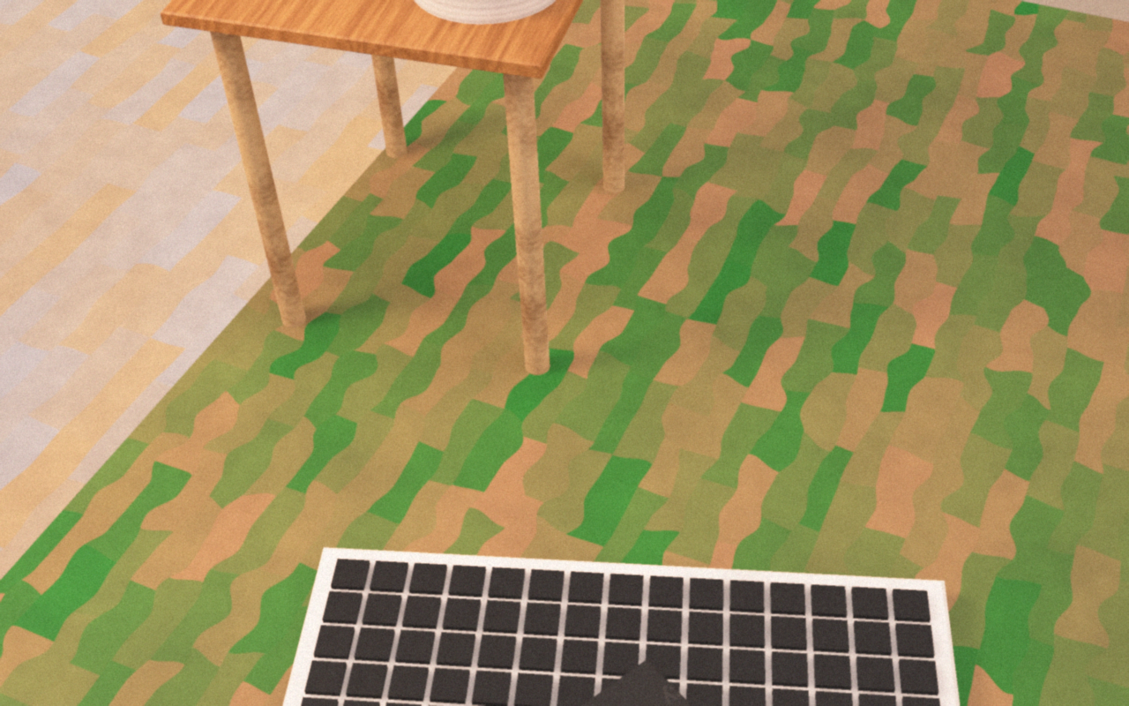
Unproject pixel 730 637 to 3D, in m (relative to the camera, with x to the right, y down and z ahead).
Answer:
(0.076, 0.130, 0.632)

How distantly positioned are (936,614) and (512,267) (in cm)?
33.4

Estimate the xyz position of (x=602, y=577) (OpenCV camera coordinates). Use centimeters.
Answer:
(1.8, 10.7, 65.7)

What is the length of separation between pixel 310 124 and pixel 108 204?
0.351 m

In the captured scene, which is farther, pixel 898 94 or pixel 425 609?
pixel 898 94

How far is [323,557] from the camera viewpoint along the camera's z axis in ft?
2.216

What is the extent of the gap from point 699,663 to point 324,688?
0.169 meters

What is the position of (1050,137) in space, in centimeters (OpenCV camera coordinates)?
(32.2, -14.3, 91.2)

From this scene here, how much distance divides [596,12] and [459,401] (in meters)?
0.401

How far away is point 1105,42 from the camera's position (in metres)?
0.987

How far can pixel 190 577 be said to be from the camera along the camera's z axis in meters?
0.686

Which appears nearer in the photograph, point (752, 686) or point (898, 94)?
point (752, 686)

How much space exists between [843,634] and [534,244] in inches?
9.66

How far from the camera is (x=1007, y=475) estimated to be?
0.714 m

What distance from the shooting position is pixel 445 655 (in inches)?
24.81

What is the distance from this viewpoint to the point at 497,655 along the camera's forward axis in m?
0.629

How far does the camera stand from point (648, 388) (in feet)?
2.511

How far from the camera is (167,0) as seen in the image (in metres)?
2.573

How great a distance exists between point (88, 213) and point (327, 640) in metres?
1.667

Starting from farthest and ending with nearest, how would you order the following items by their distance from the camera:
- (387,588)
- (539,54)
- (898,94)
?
1. (898,94)
2. (387,588)
3. (539,54)

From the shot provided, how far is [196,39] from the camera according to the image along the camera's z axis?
2.477 m

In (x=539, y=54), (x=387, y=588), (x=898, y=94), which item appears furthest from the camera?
(x=898, y=94)

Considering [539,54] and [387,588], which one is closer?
[539,54]
